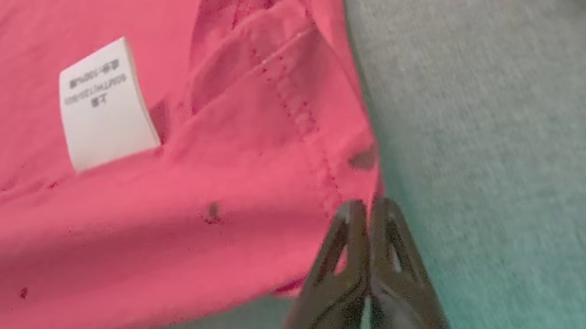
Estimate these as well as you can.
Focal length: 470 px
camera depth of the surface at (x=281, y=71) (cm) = 13
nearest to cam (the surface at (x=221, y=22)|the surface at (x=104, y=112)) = surface at (x=104, y=112)
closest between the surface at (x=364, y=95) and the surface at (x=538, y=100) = surface at (x=538, y=100)
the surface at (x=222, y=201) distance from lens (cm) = 13
